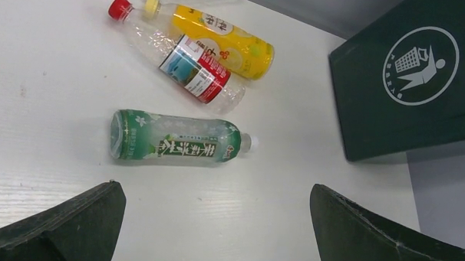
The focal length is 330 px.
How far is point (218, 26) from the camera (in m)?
0.52
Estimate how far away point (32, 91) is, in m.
0.41
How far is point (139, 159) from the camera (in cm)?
42.8
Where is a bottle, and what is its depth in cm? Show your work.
Position in the image: (173, 53)
Endpoints: (113, 3), (238, 102)
Apparent size = √((238 − 113)² + (102 − 3)²) = 159 px
Physical size ≈ 22.4 cm
Depth = focal length × physical size / apparent size = 330 × 22.4 / 159 = 46.5 cm
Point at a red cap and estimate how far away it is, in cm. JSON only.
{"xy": [119, 10], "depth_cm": 45.7}
